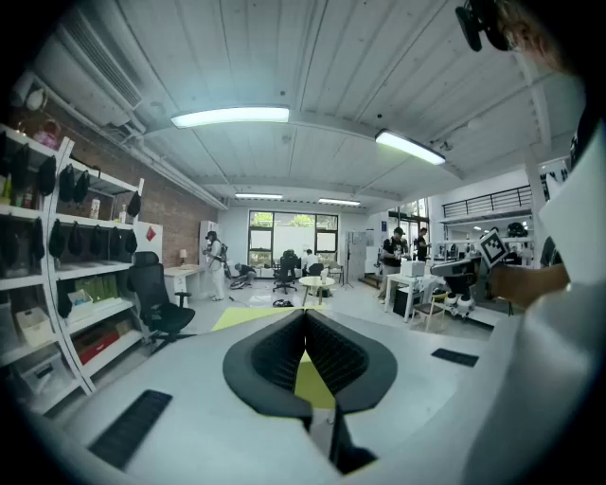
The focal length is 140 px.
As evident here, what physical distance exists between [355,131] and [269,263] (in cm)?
730.1

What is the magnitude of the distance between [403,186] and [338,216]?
392.1 cm

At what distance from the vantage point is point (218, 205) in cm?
641.2

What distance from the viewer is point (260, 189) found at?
20.976ft

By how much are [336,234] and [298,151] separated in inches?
217.23

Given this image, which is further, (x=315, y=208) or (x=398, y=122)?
(x=315, y=208)

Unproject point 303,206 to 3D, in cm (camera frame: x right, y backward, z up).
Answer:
(-45.4, -817.5, 193.9)

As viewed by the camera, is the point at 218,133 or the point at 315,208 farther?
the point at 315,208

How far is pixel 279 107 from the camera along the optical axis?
154.7 centimetres

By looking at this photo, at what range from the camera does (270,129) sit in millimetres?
2617

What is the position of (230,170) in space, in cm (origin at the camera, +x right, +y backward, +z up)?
(-275.2, -430.1, 238.1)

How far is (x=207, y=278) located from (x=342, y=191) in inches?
239.42

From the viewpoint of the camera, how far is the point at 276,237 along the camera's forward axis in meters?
7.949

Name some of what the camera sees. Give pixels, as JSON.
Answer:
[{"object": "tablecloth", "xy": [244, 317]}]

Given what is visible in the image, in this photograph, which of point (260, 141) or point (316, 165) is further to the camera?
point (316, 165)

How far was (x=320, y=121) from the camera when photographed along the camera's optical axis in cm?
218.8

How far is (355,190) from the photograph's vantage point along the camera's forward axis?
5.727 m

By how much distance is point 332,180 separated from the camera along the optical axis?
528.8 cm
